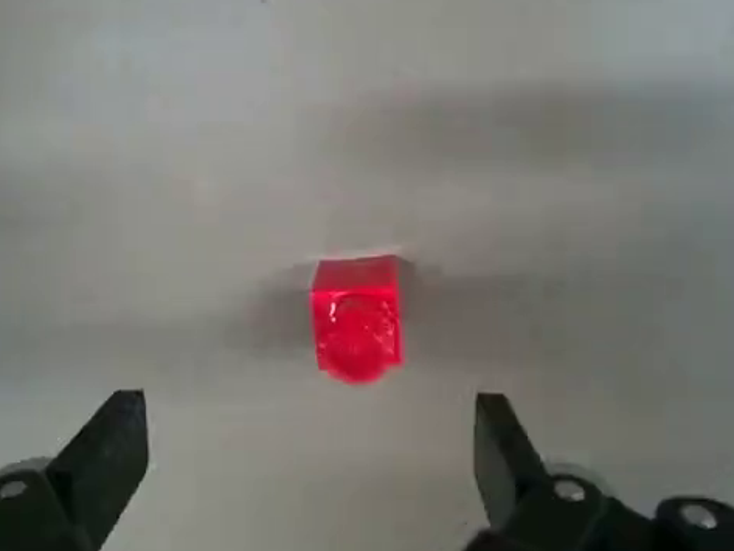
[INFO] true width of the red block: 3.2 centimetres
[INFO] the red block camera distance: 21.2 centimetres
